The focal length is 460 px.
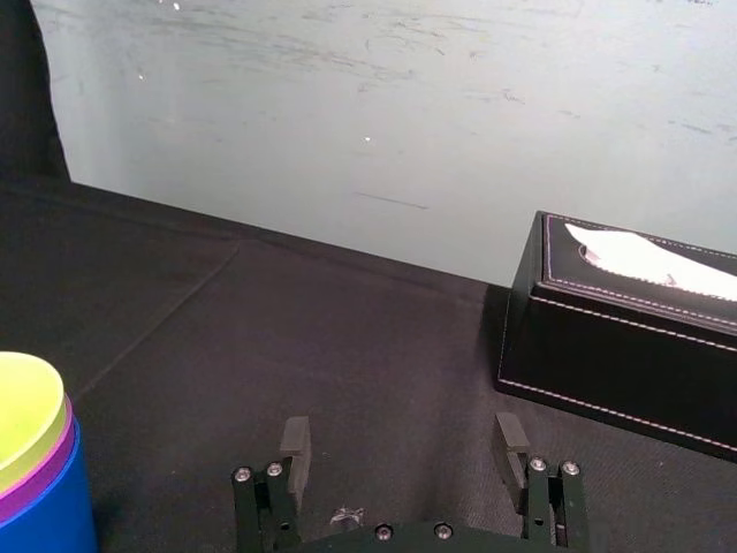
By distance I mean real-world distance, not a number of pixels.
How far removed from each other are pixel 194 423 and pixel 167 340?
84mm

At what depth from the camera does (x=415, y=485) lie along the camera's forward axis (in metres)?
0.262

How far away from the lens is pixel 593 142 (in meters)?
0.595

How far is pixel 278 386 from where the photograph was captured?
0.313m

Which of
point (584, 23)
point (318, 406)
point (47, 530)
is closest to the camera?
point (47, 530)

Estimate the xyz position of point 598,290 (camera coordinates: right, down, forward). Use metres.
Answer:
(0.140, 0.004, 0.281)

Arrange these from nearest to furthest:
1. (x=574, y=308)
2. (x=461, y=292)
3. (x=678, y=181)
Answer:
(x=574, y=308)
(x=461, y=292)
(x=678, y=181)

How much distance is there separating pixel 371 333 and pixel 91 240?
29.3 centimetres

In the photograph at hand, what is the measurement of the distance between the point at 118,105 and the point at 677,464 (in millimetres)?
926

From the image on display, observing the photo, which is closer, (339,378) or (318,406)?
(318,406)

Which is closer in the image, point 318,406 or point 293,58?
point 318,406

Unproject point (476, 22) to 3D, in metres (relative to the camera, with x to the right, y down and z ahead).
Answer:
(0.130, -0.330, 0.568)

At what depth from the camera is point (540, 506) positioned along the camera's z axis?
0.460 ft

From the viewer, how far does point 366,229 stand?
76.7cm

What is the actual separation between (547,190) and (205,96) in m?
0.556

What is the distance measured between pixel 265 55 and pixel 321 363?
1.754ft

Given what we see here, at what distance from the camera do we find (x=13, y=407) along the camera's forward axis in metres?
0.177

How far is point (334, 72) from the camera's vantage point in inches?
25.66

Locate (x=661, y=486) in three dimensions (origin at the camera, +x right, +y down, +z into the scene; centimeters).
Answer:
(18.1, 12.7, 28.1)

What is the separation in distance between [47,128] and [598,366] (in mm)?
819

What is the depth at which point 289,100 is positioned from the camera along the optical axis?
69.5 centimetres

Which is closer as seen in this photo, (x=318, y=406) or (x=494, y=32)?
(x=318, y=406)

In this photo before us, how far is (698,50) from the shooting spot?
1.691 ft
